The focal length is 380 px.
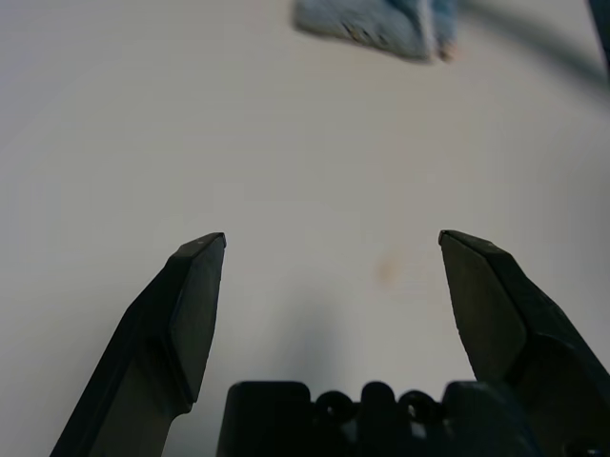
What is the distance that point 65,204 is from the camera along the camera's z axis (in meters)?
0.230

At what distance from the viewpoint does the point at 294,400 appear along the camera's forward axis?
61 mm

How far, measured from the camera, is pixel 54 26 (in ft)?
1.059

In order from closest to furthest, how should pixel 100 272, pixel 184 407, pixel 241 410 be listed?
pixel 241 410 < pixel 184 407 < pixel 100 272

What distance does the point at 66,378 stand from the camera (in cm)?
17.9

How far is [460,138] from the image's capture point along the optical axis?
0.329m

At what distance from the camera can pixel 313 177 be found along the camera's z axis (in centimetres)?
27.6

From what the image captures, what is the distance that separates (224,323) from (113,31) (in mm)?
290

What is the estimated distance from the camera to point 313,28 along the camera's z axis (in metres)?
0.379

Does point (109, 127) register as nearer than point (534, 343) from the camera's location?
No

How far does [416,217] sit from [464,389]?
219mm

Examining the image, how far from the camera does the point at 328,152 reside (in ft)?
0.961

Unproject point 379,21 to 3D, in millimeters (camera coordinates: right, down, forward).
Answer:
(77, -216, 384)

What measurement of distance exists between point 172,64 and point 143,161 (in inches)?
4.50

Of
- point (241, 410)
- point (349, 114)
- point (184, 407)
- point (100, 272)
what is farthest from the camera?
point (349, 114)

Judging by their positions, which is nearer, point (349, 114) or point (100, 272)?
point (100, 272)

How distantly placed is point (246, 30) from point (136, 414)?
0.377 meters

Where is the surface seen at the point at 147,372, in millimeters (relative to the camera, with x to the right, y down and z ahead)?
(-32, 29, 76)

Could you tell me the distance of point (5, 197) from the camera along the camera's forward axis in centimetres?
22.6

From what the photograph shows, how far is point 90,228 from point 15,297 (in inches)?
2.02

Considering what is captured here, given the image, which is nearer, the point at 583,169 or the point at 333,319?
the point at 333,319

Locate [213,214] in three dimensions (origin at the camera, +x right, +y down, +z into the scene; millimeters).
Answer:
(-59, -10, 244)

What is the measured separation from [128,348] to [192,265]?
27 millimetres
